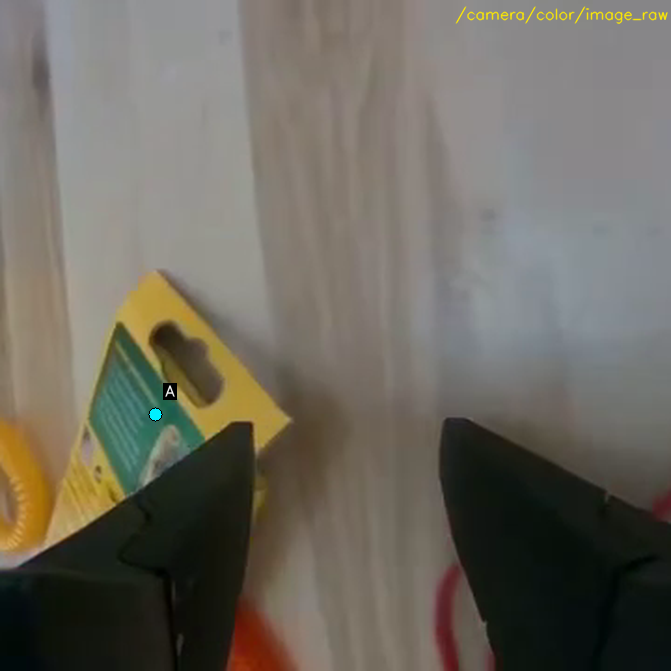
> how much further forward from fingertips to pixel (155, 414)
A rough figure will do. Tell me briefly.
Approx. 3 cm.
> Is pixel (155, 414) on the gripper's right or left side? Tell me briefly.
Left!
